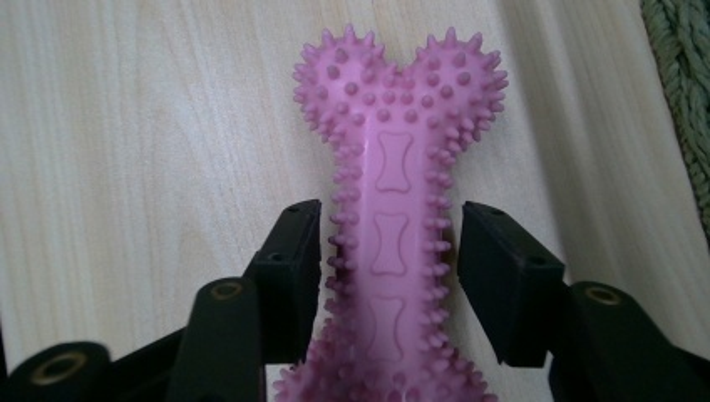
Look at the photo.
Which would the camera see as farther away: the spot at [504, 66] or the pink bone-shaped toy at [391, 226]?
spot at [504, 66]
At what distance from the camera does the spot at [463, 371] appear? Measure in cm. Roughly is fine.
8
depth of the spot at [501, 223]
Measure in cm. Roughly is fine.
8
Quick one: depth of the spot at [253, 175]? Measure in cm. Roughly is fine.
12
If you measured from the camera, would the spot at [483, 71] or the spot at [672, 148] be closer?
spot at [483, 71]
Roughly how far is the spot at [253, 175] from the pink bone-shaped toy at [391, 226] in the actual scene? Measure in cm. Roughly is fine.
6
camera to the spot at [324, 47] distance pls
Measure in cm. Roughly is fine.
8
